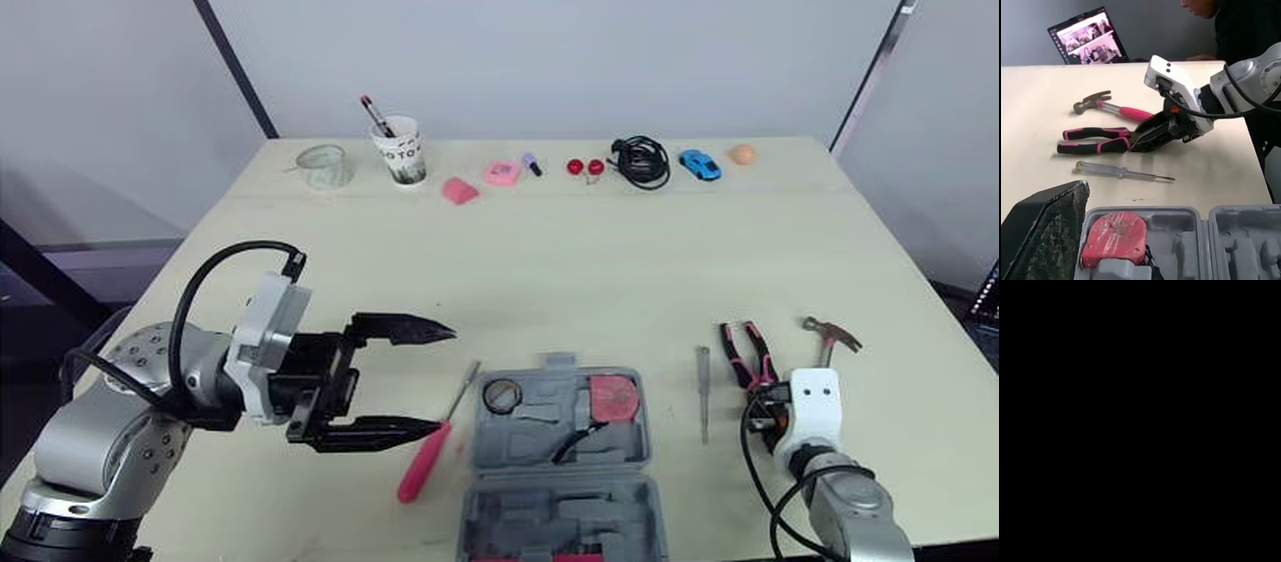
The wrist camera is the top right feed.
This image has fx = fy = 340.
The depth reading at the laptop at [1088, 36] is 106.9 centimetres.
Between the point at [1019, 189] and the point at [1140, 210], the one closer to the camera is the point at [1140, 210].
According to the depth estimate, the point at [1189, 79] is 41.0 centimetres from the camera.
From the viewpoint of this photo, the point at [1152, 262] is 30.5 centimetres away.
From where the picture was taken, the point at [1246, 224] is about 33.5 centimetres away.
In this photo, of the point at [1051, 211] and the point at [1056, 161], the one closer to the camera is the point at [1051, 211].
